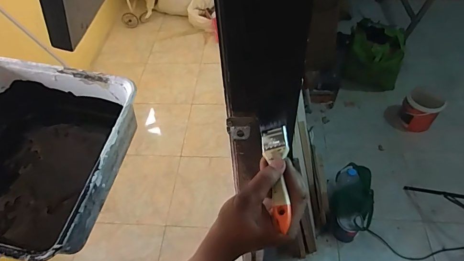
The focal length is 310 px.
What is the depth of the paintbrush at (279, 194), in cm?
38.7
